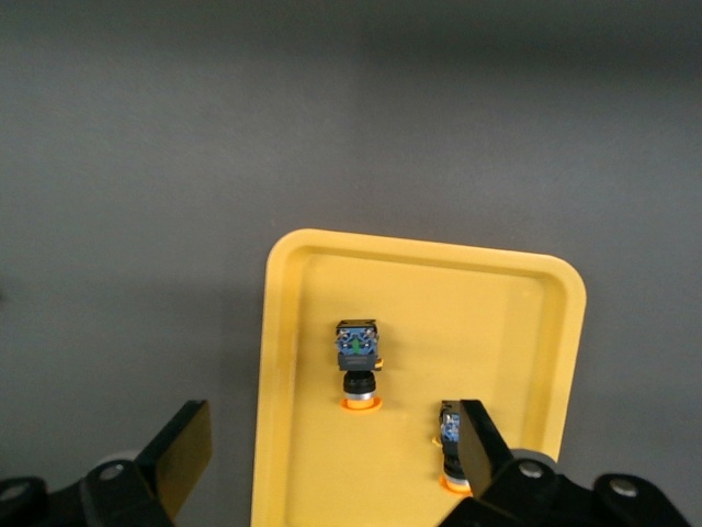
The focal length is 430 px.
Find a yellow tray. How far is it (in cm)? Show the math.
Pixel: (480, 324)
Edges: (260, 376), (567, 397)
Span in pixels = √((567 − 260)² + (397 − 376)²) = 308 px
True span ≈ 26.8 cm
Depth = focal length × true span ÷ span in pixels = 430 × 26.8 ÷ 308 = 37.4 cm
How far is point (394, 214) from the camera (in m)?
0.382
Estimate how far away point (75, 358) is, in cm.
44.3
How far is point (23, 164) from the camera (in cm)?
42.3
